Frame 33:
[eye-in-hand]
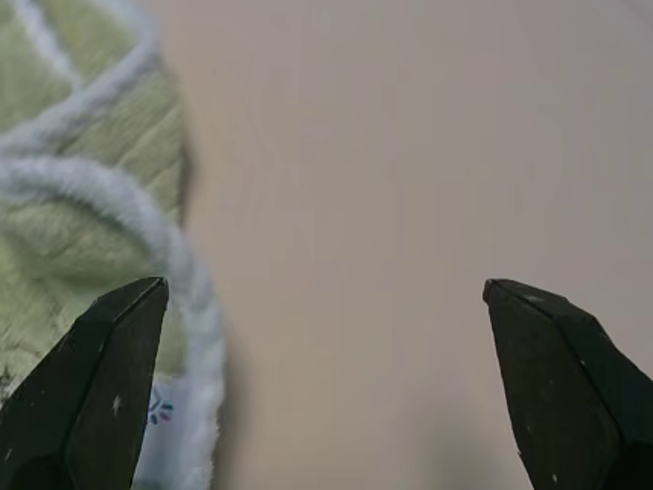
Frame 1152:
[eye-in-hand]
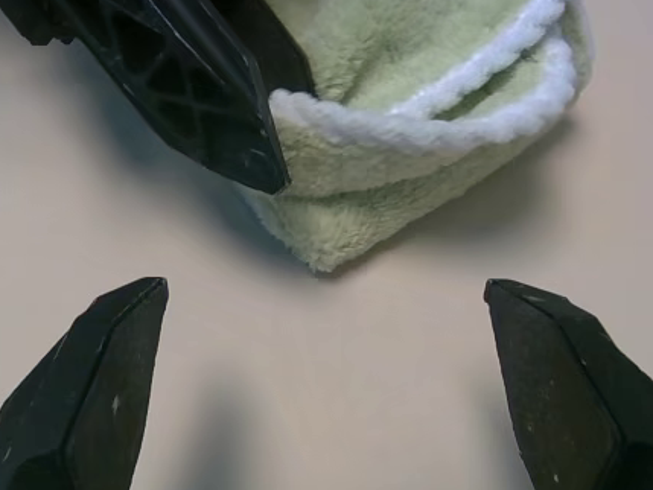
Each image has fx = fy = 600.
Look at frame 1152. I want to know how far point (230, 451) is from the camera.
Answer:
Around 14.3cm.
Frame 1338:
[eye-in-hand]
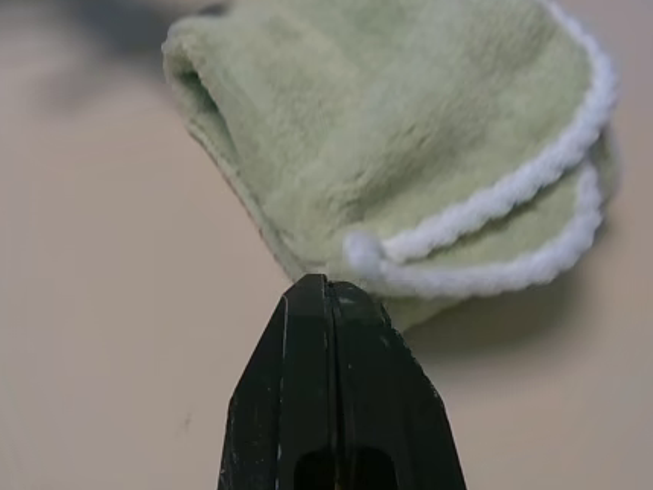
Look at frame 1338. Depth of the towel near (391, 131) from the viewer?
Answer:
Roughly 19.1cm.
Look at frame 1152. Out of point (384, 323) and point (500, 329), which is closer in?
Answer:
Point (500, 329) is nearer.
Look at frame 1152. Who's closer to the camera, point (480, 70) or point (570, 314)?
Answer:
Point (570, 314) is nearer.
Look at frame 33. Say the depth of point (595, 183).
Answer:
Looks like 28.6cm.
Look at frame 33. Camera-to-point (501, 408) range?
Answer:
Maybe 20.3cm.
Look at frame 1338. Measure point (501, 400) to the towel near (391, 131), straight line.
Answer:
Just about 9.0cm.
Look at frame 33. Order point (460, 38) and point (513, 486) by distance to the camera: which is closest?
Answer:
Point (513, 486), by the look of it.
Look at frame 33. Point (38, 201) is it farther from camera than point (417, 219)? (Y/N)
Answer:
N
